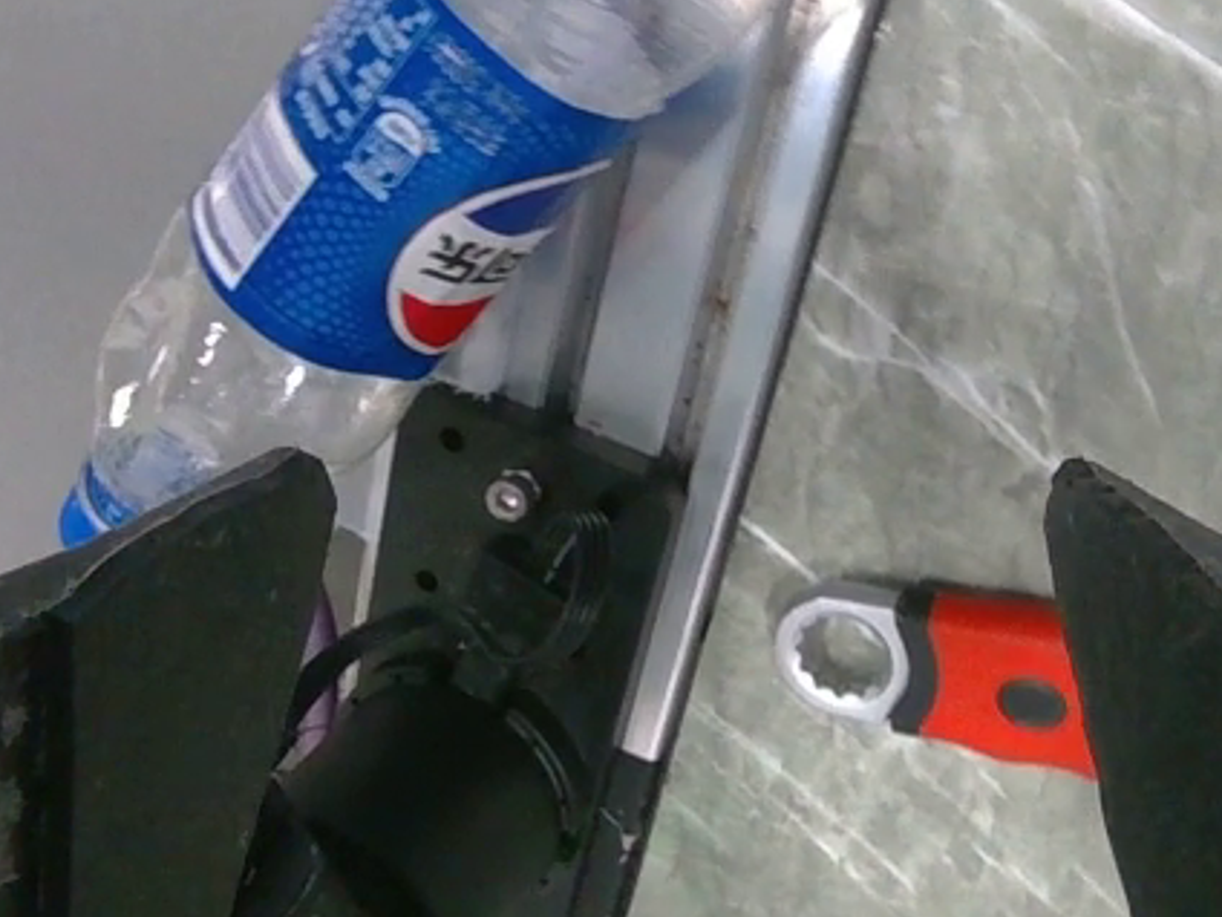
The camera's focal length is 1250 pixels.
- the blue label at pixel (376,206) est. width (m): 0.05
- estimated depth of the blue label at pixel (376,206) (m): 0.21
